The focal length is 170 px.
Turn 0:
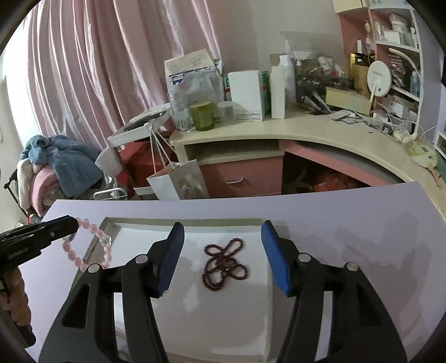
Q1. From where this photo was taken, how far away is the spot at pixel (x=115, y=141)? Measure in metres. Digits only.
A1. 0.547

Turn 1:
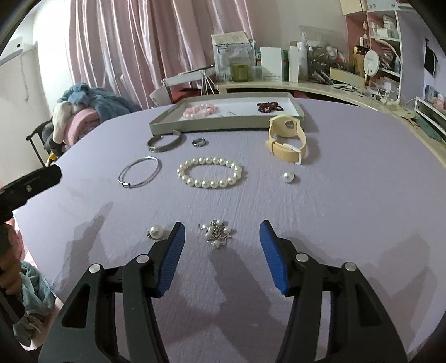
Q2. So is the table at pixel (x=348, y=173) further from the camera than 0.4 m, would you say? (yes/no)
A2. no

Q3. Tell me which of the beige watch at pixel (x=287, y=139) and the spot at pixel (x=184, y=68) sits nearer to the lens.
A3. beige watch at pixel (x=287, y=139)

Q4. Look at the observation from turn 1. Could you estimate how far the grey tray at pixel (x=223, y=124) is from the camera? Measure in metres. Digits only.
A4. 0.289

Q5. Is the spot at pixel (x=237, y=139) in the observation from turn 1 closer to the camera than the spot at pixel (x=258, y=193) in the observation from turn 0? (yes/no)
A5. yes

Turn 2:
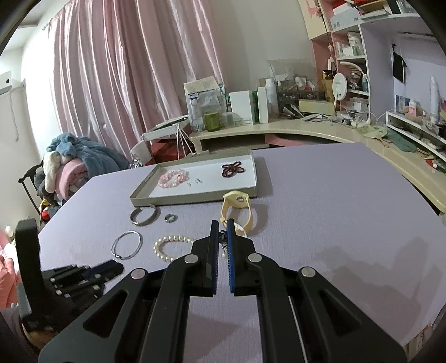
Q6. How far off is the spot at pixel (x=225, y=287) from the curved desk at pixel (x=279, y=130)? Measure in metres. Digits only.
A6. 0.735

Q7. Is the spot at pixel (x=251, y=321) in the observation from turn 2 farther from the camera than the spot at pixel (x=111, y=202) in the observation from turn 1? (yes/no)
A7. no

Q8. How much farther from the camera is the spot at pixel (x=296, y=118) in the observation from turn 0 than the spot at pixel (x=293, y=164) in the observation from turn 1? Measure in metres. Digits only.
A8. 0.377

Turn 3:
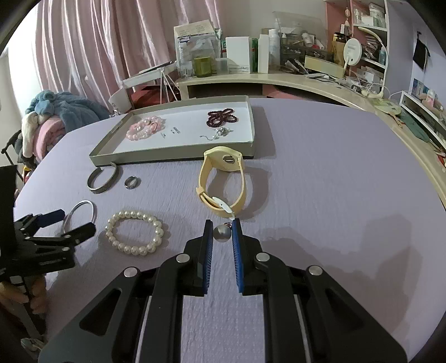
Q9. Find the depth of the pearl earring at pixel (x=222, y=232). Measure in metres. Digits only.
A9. 0.122

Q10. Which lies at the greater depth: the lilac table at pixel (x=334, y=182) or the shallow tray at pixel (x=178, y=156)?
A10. shallow tray

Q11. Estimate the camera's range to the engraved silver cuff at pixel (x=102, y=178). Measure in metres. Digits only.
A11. 0.244

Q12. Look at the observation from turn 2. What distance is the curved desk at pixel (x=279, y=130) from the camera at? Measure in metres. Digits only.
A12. 0.762

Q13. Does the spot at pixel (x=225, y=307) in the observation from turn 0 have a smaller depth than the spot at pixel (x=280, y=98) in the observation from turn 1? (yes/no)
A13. yes

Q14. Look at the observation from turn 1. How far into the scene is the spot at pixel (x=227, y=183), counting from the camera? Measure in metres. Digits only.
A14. 0.187

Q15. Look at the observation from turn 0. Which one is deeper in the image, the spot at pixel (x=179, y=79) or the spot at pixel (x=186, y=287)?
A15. spot at pixel (x=179, y=79)

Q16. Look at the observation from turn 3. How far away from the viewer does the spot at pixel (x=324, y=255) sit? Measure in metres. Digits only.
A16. 0.133

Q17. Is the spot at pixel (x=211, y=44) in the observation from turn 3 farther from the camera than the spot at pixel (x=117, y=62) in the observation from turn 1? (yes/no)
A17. no

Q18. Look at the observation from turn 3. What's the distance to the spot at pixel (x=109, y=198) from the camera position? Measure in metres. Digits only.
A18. 0.212

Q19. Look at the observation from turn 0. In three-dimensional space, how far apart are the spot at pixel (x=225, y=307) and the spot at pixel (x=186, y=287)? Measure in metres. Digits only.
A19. 0.058

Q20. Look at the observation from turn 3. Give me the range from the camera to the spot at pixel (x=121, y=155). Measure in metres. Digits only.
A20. 0.246

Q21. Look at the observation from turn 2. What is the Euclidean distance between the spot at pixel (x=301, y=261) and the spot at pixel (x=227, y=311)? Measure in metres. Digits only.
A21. 0.117

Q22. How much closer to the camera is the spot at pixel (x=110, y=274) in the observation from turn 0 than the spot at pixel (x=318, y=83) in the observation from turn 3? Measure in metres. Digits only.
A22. 0.519

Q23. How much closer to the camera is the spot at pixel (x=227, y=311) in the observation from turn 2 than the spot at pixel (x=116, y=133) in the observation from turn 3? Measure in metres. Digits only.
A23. 0.170

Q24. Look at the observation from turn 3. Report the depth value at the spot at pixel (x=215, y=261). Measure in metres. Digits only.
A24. 0.145

